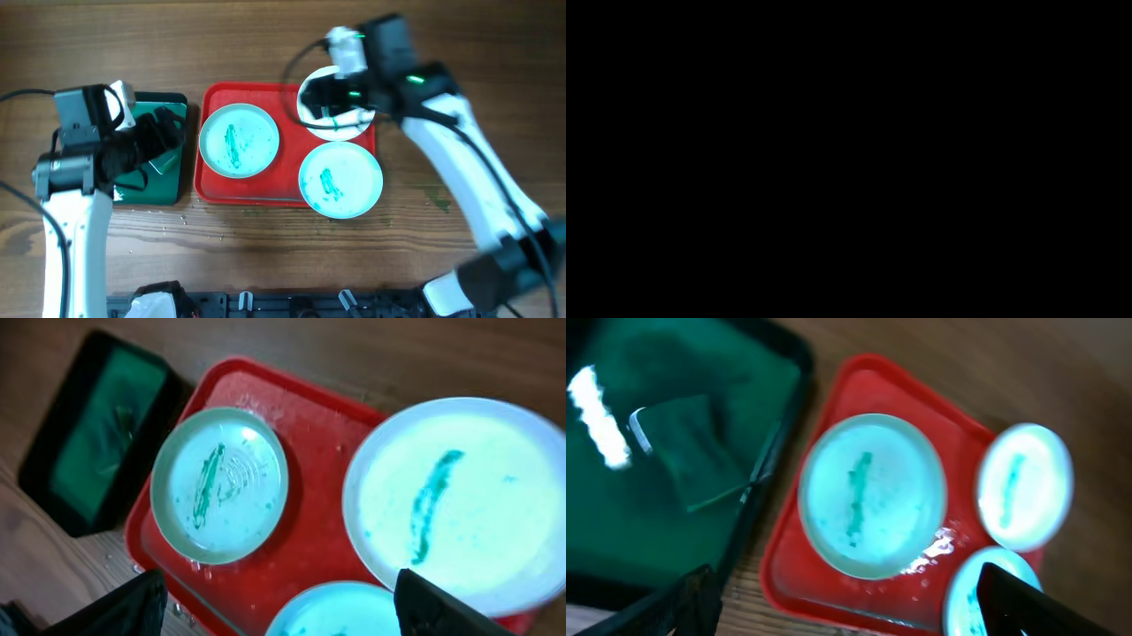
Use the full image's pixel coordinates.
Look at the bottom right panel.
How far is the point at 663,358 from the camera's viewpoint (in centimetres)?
25.5

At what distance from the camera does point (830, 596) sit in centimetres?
31.7

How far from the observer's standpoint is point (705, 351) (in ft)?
0.880

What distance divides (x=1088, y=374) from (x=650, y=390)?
70.4 centimetres

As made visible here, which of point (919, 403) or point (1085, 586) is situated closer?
point (919, 403)

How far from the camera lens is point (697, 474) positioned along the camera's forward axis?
0.264 metres

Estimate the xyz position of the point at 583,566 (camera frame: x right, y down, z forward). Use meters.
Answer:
(-0.215, 0.072, 0.230)

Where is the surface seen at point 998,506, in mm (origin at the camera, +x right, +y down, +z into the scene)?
(215, 42, 414)

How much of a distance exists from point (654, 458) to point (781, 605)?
18.2 cm

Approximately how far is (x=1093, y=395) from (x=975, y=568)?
17.35 inches

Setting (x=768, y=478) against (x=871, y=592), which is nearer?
(x=768, y=478)

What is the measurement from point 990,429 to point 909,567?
9.45 inches

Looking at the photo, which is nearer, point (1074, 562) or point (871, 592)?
point (871, 592)

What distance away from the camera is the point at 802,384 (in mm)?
304

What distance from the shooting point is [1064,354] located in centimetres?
51.1

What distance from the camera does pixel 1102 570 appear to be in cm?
55.0

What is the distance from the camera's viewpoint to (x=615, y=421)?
240 mm
